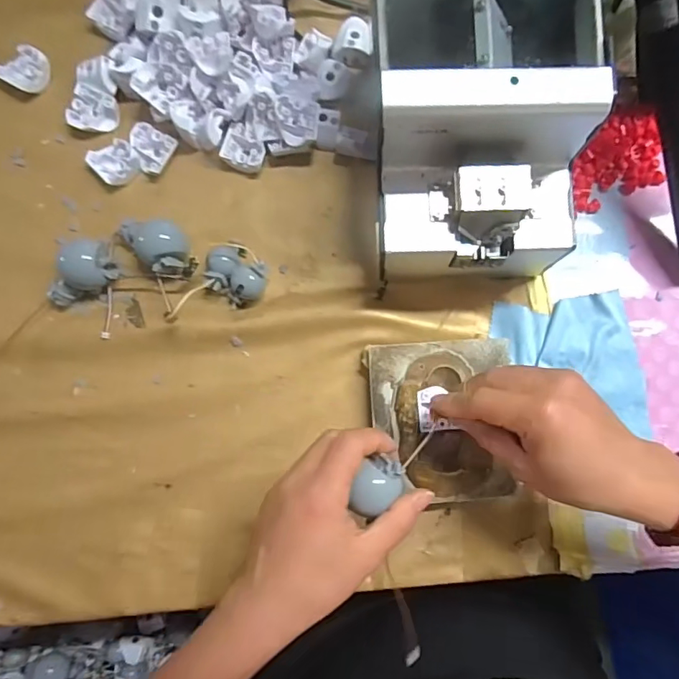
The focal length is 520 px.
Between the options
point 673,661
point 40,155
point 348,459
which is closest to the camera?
point 348,459

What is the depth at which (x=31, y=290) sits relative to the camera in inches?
17.16

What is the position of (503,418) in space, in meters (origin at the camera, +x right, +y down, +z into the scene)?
(0.089, 0.043, 0.269)

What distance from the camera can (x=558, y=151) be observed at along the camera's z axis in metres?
0.33

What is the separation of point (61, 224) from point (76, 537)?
240mm

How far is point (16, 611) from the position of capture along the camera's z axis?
40.4 cm

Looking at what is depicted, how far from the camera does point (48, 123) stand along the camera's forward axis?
453 millimetres

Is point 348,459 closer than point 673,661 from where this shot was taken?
Yes

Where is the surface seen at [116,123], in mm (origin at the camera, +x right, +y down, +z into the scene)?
(-172, -170, 445)

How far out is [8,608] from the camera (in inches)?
15.93

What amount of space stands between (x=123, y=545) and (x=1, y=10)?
0.45 m

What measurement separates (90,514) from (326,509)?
21.9cm

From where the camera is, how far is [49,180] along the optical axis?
44.5cm

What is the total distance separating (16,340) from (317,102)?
290 mm

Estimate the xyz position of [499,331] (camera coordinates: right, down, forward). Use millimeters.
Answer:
(127, -6, 396)

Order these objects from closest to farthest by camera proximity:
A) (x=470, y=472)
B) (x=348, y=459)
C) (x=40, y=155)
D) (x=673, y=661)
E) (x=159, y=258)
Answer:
(x=348, y=459) → (x=470, y=472) → (x=159, y=258) → (x=40, y=155) → (x=673, y=661)

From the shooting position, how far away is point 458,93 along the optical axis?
0.28m

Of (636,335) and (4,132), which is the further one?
(4,132)

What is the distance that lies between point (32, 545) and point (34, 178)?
11.07 inches

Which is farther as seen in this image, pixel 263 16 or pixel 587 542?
pixel 263 16

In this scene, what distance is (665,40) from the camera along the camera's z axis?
31.7 cm

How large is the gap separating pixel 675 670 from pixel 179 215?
1.05 m

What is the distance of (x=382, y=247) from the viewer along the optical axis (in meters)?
0.33
